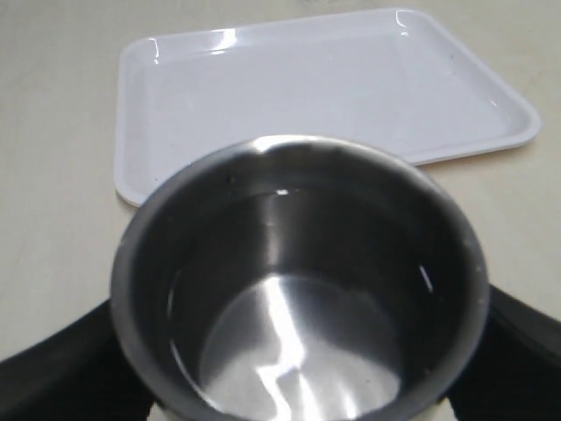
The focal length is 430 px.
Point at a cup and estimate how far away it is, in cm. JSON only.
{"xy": [176, 228], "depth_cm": 10.1}
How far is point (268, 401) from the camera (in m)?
0.105
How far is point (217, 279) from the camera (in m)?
0.116
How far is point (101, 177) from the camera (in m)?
0.257
